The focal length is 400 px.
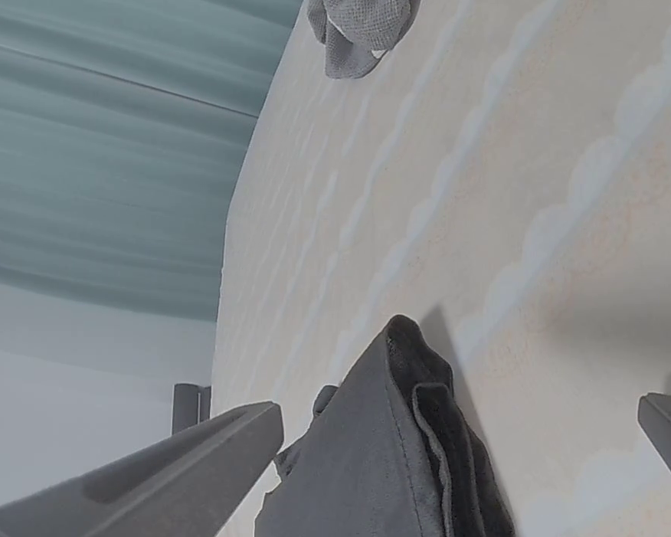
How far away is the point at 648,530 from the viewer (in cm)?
7.7

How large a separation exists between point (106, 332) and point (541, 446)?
288.9 centimetres

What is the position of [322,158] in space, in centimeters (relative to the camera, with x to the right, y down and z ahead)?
(-1.6, -11.5, 41.6)

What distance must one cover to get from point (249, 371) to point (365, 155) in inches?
17.47

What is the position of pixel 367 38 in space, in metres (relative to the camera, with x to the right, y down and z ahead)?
(0.018, -0.183, 0.289)

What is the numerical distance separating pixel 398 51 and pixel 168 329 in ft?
9.043

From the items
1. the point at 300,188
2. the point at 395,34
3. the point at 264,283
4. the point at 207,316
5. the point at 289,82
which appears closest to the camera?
the point at 395,34

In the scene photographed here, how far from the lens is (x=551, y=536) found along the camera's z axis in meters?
0.107

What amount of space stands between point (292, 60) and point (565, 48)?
92.3cm

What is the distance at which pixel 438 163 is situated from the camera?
200 millimetres

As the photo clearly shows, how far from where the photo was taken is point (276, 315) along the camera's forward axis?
1.668 feet

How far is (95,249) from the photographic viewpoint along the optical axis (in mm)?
2195

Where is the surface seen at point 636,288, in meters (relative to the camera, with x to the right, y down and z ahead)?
(0.083, 0.008, 0.091)

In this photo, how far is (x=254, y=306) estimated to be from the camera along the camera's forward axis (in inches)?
26.28

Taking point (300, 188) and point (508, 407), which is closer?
point (508, 407)

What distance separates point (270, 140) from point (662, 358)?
88.8cm

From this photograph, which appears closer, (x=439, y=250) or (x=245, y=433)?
(x=245, y=433)

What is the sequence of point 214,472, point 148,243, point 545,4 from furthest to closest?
1. point 148,243
2. point 545,4
3. point 214,472

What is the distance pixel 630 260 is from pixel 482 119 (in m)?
0.103

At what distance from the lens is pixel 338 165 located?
1.181 ft

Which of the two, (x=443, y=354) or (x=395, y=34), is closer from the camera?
(x=443, y=354)

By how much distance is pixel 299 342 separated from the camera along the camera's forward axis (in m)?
0.393

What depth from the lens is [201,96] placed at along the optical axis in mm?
1604
